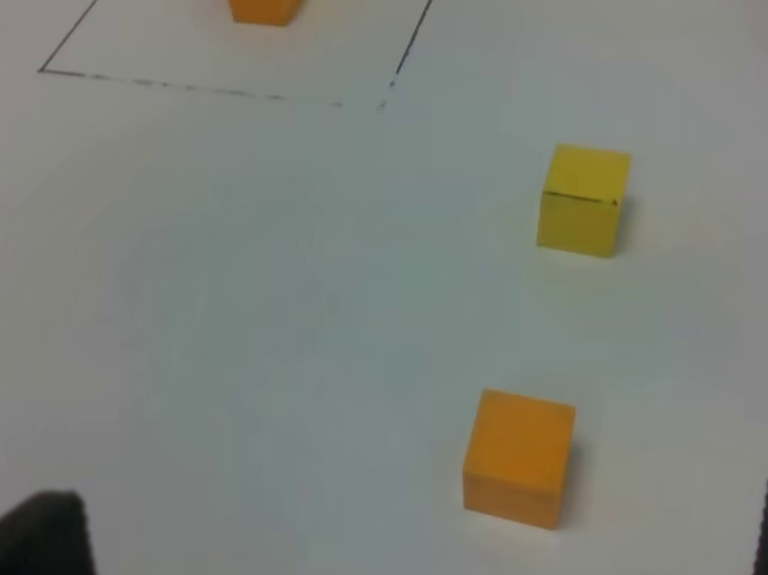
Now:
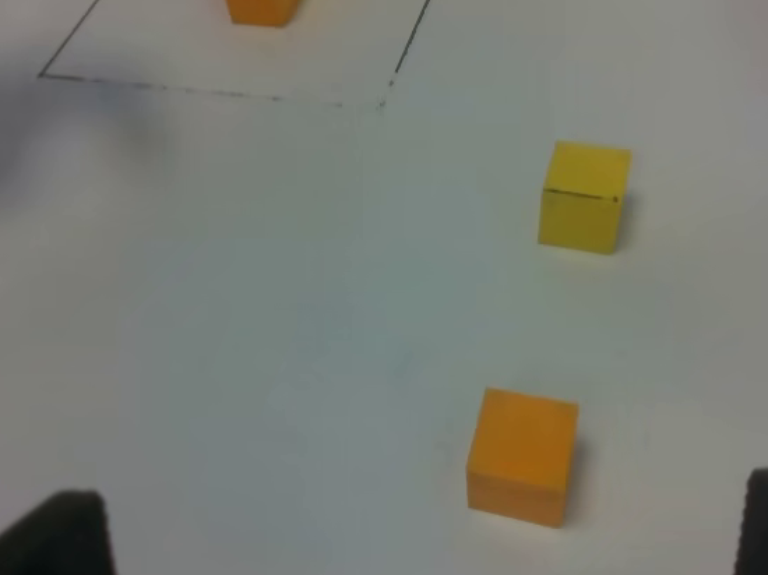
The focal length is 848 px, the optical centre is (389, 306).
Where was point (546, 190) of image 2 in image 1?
[546, 193]
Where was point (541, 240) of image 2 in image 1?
[539, 242]
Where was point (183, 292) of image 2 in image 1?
[181, 289]
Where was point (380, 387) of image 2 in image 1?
[377, 387]
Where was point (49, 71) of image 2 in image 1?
[49, 67]
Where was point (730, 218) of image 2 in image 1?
[729, 223]
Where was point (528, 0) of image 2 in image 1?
[530, 3]
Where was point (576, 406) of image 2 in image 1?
[573, 409]
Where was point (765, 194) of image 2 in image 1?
[765, 199]
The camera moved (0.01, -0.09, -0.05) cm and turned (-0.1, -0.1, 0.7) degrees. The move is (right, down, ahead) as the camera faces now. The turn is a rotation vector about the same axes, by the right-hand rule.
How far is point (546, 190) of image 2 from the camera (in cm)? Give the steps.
In image 1: (546, 193)
Lens distortion: small
Corrected for the turn = (546, 193) rotated by (0.1, 0.1, -0.7) degrees = (546, 190)
Parallax in x = 546 - 546 = 0 px, too small to triangulate
Estimated depth: about 43.7 cm
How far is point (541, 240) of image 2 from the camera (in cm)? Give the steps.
In image 1: (539, 242)
Lens distortion: small
Corrected for the turn = (539, 242) rotated by (0.1, 0.1, -0.7) degrees = (540, 239)
Parallax in x = 540 - 541 = -1 px, too small to triangulate
Estimated depth: about 46.7 cm
